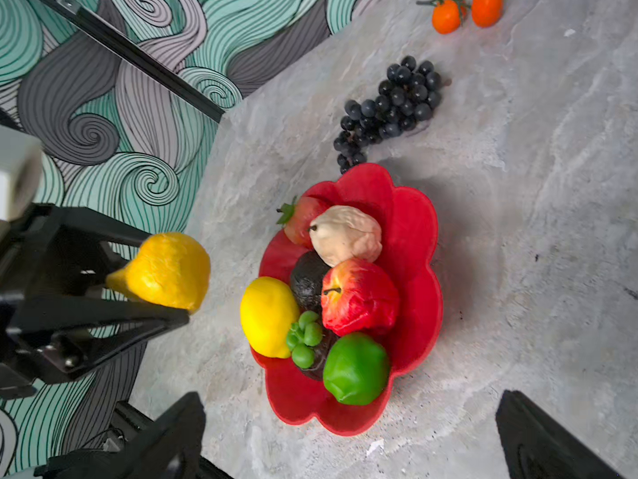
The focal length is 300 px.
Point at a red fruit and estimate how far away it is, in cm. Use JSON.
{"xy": [359, 299], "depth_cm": 25.8}
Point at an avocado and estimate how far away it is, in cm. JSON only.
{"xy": [309, 271], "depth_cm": 32.5}
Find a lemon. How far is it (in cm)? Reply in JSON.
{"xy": [268, 304], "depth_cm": 32.0}
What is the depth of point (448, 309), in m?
0.27
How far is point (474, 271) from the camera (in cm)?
27.0
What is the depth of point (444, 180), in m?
0.32
